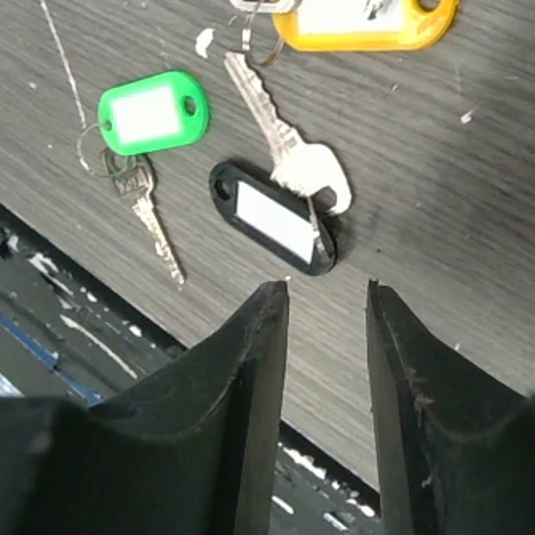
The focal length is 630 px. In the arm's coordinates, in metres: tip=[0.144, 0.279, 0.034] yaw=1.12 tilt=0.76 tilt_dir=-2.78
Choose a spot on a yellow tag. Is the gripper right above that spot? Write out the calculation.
Yellow tag: pixel (328, 23)
Going straight down, the gripper lands at: (376, 262)
Offset right in the image ≈ -0.011 m
Offset up in the image ≈ 0.061 m
Image right, in the arm's axes = (cos(yaw), sin(yaw)) = (cos(1.12), sin(1.12)) = (0.436, 0.900)
Image up, in the arm's axes = (-sin(yaw), cos(yaw)) = (-0.900, 0.436)
Move = offset right × image right + offset up × image up = -0.011 × (0.436, 0.900) + 0.061 × (-0.900, 0.436) = (-0.060, 0.017) m
Goal = tip + move = (0.144, 0.279) + (-0.060, 0.017) = (0.084, 0.296) m
Distance to move = √((-0.060)² + 0.017²) = 0.062 m
Lined up (within 0.02 m)? 0.062 ≥ 0.02, so no
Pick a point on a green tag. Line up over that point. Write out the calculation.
Green tag: pixel (157, 112)
Going straight down, the gripper lands at: (376, 262)
Offset right in the image ≈ -0.074 m
Offset up in the image ≈ 0.033 m
Image right, in the arm's axes = (cos(yaw), sin(yaw)) = (cos(1.12), sin(1.12)) = (0.436, 0.900)
Image up, in the arm's axes = (-sin(yaw), cos(yaw)) = (-0.900, 0.436)
Move = offset right × image right + offset up × image up = -0.074 × (0.436, 0.900) + 0.033 × (-0.900, 0.436) = (-0.062, -0.052) m
Goal = tip + move = (0.144, 0.279) + (-0.062, -0.052) = (0.082, 0.227) m
Distance to move = √((-0.062)² + (-0.052)²) = 0.081 m
Lined up before the move (within 0.02 m)? 0.081 ≥ 0.02, so no
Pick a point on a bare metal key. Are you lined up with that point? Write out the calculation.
Bare metal key: pixel (131, 179)
Going straight down, the gripper lands at: (376, 262)
Offset right in the image ≈ -0.095 m
Offset up in the image ≈ 0.007 m
Image right, in the arm's axes = (cos(yaw), sin(yaw)) = (cos(1.12), sin(1.12)) = (0.436, 0.900)
Image up, in the arm's axes = (-sin(yaw), cos(yaw)) = (-0.900, 0.436)
Move = offset right × image right + offset up × image up = -0.095 × (0.436, 0.900) + 0.007 × (-0.900, 0.436) = (-0.048, -0.082) m
Goal = tip + move = (0.144, 0.279) + (-0.048, -0.082) = (0.096, 0.197) m
Distance to move = √((-0.048)² + (-0.082)²) = 0.095 m
Lined up (within 0.02 m)? 0.095 ≥ 0.02, so no
